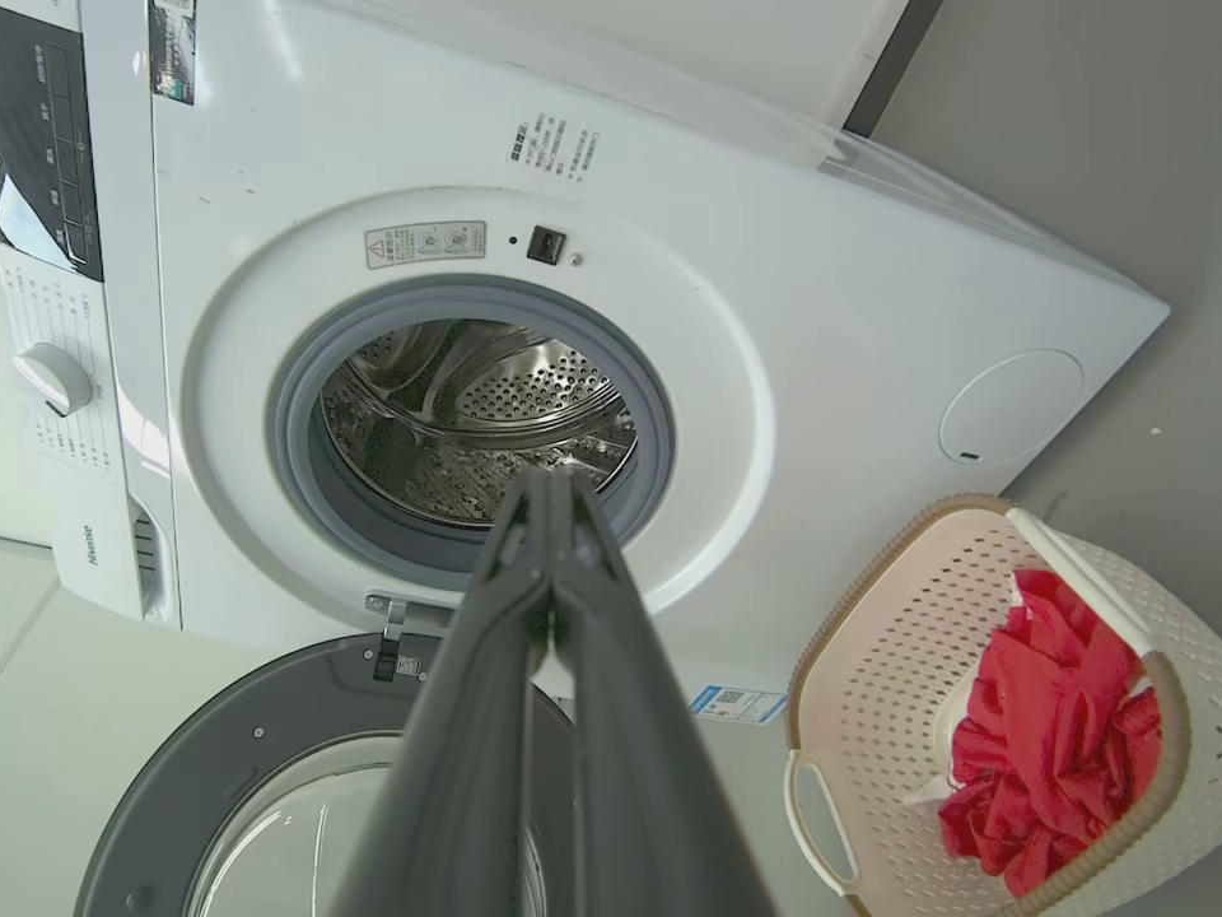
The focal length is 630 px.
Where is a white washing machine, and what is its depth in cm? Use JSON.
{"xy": [419, 252], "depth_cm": 43.0}
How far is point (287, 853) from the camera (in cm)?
52.5
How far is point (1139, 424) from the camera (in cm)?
48.5
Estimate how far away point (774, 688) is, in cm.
75.0
